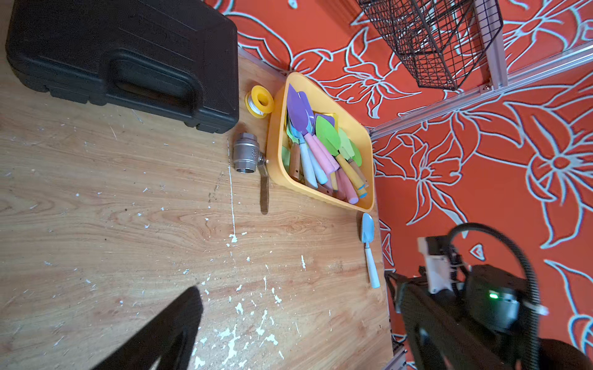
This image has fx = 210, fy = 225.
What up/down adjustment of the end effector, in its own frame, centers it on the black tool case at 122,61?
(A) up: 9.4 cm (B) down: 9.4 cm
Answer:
A
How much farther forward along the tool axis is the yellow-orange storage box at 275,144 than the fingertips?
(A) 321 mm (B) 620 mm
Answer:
A
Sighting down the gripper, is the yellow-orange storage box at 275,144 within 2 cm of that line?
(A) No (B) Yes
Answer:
A
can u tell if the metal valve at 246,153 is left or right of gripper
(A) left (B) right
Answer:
A
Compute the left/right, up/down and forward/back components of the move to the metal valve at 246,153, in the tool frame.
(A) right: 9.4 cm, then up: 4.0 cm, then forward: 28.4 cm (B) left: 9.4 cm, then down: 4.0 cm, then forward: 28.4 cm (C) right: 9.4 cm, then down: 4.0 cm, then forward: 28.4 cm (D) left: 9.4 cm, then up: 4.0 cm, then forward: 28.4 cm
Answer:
B
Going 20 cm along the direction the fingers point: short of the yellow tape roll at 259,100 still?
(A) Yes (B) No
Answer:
A
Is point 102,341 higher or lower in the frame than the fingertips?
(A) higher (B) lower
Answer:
B
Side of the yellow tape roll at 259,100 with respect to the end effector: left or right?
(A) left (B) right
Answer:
A
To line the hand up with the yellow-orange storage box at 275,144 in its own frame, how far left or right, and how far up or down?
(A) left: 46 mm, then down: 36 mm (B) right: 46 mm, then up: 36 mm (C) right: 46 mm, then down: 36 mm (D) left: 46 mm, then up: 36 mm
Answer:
A
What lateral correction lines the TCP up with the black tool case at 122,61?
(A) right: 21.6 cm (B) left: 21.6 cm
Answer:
B
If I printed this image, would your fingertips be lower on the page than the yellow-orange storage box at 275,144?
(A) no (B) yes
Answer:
B
